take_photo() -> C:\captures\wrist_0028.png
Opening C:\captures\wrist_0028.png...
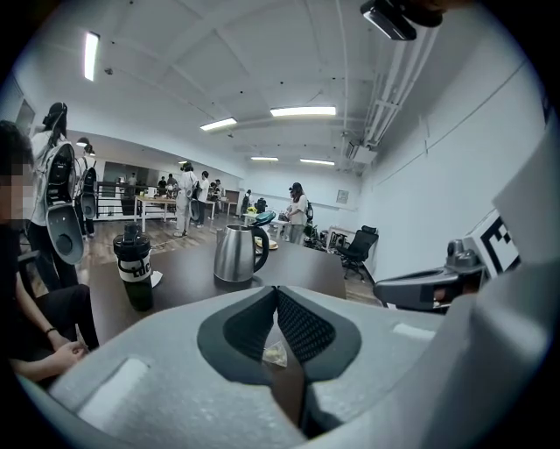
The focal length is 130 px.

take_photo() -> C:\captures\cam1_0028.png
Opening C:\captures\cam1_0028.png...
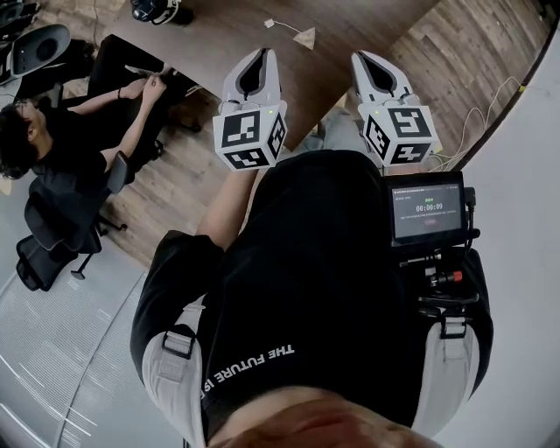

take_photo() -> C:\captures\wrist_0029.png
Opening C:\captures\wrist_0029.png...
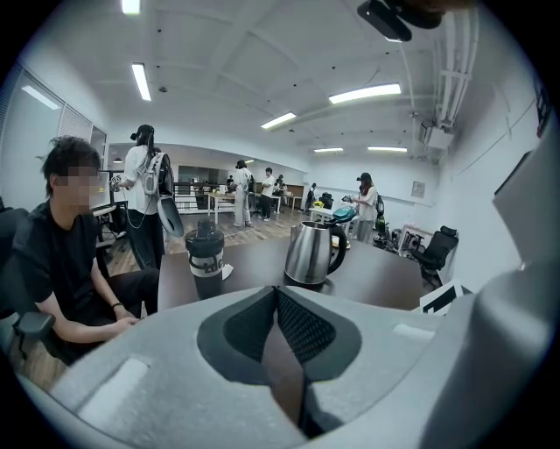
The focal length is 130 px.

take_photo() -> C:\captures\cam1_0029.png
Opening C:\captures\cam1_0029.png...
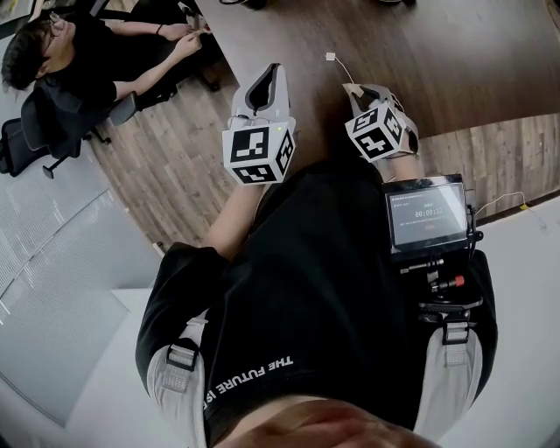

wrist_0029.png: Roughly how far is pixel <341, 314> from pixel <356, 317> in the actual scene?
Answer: 0.009 m
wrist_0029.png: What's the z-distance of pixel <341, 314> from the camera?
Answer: 0.061 m
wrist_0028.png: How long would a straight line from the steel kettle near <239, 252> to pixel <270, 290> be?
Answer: 0.400 m
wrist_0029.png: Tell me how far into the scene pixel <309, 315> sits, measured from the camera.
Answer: 0.067 m
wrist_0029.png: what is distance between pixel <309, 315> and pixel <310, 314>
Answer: 0.001 m
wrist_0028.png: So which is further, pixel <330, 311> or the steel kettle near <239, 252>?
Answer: the steel kettle near <239, 252>
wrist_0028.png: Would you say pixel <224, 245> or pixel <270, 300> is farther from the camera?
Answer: pixel <224, 245>
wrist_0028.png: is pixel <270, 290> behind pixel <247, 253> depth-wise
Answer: no
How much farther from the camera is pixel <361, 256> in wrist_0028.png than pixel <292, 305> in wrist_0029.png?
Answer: 2.844 m
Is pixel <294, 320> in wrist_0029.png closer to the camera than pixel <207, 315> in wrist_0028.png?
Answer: no
